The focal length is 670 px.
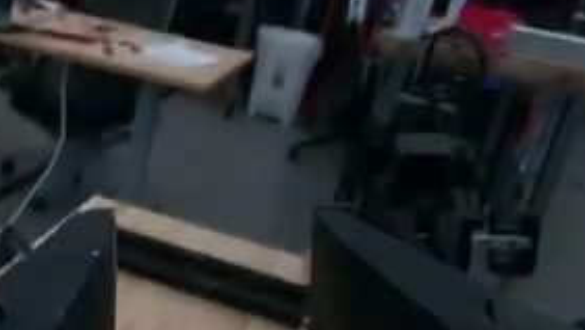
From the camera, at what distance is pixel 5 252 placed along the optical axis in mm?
773

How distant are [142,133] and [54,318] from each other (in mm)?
2735

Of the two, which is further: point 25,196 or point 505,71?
point 25,196

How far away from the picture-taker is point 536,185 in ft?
9.33

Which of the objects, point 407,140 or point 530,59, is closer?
point 407,140

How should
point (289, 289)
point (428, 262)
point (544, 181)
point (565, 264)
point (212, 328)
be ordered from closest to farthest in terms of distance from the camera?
point (428, 262)
point (212, 328)
point (289, 289)
point (544, 181)
point (565, 264)

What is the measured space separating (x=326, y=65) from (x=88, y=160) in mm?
2200

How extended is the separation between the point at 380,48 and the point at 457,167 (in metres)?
1.87

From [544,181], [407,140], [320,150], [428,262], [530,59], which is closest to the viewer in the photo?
[428,262]

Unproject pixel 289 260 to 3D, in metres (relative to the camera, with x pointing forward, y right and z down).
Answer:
(0.943, -0.008, 0.129)

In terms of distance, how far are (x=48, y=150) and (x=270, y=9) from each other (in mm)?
2142

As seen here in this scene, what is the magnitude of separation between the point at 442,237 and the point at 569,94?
211.5 centimetres

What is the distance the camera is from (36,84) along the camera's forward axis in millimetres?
2961

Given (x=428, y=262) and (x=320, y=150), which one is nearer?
(x=428, y=262)

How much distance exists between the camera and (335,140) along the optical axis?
15.000 ft

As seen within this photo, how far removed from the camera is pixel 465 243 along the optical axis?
58.9cm

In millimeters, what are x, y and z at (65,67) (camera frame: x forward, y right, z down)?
(2822, -995, -428)

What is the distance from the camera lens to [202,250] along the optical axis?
2.949ft

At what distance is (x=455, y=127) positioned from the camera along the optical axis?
0.65 metres

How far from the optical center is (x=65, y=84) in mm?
2809

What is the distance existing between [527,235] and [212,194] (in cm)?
282.3

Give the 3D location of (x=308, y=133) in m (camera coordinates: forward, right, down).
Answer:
(4.681, 0.087, -0.215)

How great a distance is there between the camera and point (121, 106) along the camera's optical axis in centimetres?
280.8
